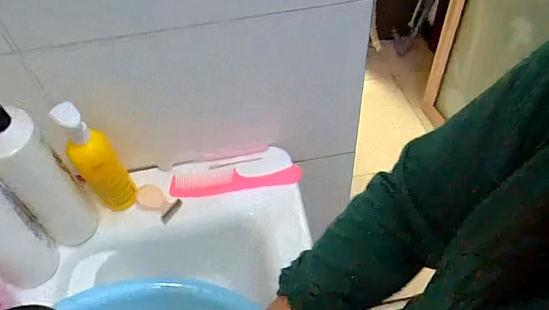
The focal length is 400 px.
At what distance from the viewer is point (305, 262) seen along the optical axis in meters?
0.375

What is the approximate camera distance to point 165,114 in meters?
0.631

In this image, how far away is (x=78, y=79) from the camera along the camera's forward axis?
0.553 metres

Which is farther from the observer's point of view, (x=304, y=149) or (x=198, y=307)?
(x=304, y=149)

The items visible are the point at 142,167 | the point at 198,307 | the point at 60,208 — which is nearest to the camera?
the point at 198,307

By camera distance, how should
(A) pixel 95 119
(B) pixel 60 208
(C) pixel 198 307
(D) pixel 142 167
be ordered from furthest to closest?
(D) pixel 142 167, (A) pixel 95 119, (B) pixel 60 208, (C) pixel 198 307

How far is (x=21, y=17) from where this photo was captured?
48.0cm

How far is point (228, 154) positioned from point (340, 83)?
222mm

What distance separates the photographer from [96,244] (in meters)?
0.604

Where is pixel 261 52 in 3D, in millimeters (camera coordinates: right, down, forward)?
(-19, -144, 568)

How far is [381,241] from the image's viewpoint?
0.345 meters

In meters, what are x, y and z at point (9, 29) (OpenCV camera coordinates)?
(-0.318, -0.150, 0.484)

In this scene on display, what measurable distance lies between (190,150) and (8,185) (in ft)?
0.872

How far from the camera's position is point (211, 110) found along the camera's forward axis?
64.1 cm

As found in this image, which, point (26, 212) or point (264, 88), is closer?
point (26, 212)

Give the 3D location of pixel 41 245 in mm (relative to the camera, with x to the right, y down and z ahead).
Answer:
(-318, 123, 551)

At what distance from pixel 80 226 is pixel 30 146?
0.149m

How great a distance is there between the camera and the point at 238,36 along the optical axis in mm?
537

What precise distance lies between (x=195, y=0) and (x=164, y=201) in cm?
30.6

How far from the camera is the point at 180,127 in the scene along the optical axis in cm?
65.1

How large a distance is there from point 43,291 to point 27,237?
0.091 m

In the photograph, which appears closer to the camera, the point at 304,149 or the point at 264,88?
the point at 264,88

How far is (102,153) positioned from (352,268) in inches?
14.32
